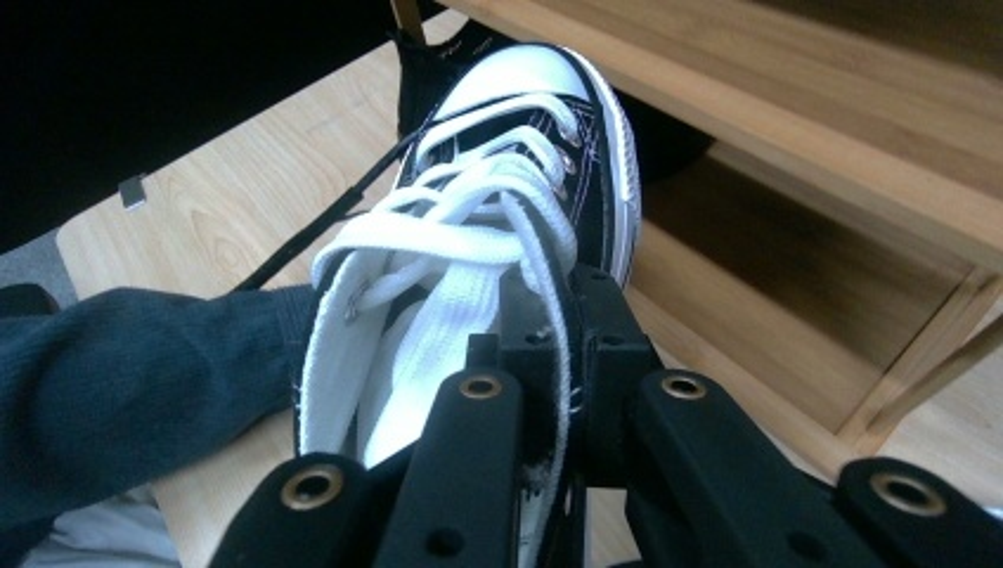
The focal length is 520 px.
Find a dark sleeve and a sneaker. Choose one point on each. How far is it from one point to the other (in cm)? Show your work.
Dark sleeve: at (145, 372), depth ≈ 27.9 cm
Sneaker: at (514, 195), depth ≈ 11.3 cm
Gap in the image plane ≈ 20.9 cm
Depth gap = 27.9 − 11.3 = 16.6 cm
Straight-line distance = √(gap in the image plane² + depth gap²) = √(20.9² + 16.6²) = 26.7 cm
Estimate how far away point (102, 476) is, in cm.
29.3
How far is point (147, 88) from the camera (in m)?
0.797
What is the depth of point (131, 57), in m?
0.755
